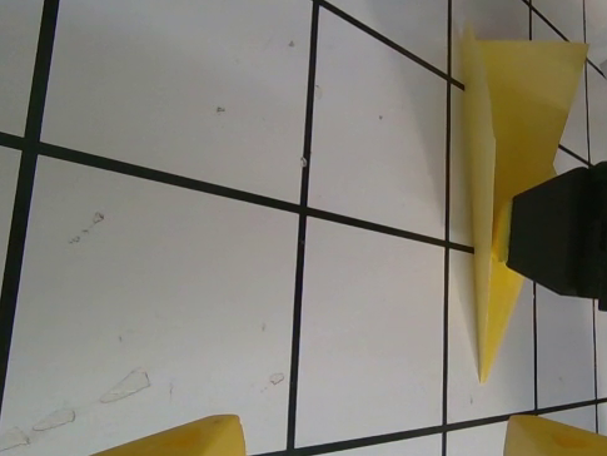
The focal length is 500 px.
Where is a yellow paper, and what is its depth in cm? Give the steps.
Location: (522, 83)
Edge pixels: (479, 362), (525, 42)
Apparent size = √((525 − 479)² + (362 − 42)²) = 323 px
True size ≈ 19.2 cm
Depth = focal length × true size / apparent size = 500 × 19.2 / 323 = 29.7 cm
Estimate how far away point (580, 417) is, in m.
0.378
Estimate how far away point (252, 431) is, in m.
0.187
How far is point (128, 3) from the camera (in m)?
0.168
